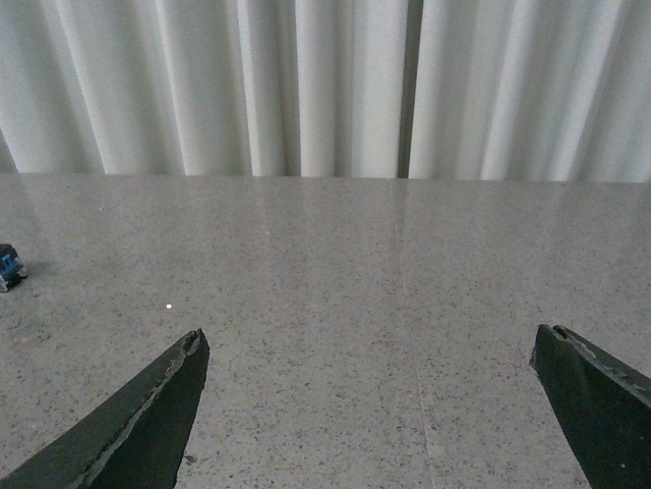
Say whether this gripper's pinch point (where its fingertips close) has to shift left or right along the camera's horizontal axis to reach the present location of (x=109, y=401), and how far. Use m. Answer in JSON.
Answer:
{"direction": "left", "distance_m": 0.047}

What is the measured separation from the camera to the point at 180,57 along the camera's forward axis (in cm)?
59.3

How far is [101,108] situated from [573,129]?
0.739 meters

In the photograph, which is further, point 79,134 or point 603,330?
point 79,134

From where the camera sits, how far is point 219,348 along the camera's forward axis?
32.4 centimetres

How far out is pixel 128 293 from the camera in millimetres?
387

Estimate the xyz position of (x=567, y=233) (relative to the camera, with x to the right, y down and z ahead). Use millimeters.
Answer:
(295, -19, 493)

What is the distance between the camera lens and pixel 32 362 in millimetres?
311

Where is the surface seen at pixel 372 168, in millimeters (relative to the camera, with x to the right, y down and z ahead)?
(77, -134, 671)

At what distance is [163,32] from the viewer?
57.3 cm

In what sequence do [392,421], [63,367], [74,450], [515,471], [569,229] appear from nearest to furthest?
1. [74,450]
2. [515,471]
3. [392,421]
4. [63,367]
5. [569,229]

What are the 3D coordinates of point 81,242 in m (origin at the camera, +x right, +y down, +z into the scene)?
(-0.289, -0.008, 0.476)

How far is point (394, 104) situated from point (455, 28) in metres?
0.129

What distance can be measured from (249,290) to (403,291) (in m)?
0.147

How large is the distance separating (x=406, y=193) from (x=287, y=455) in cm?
43.5

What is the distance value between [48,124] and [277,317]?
595mm

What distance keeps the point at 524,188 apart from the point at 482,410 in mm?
446

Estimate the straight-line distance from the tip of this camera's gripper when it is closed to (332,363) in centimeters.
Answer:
21.9

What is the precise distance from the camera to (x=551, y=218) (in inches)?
20.85

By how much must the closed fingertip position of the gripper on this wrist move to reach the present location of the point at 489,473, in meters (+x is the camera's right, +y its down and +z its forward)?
(0.088, 0.108, 0.134)

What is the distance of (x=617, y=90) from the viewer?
0.601m

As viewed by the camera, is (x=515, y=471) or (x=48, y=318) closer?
(x=515, y=471)

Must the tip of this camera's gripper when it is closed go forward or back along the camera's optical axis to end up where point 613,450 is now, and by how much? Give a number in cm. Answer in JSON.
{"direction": "back", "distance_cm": 2.4}

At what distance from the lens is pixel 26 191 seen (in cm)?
61.9

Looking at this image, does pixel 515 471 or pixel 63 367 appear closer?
pixel 515 471

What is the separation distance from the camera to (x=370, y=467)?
9.40 inches

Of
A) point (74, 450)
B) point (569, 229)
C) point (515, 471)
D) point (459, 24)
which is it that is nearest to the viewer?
point (74, 450)
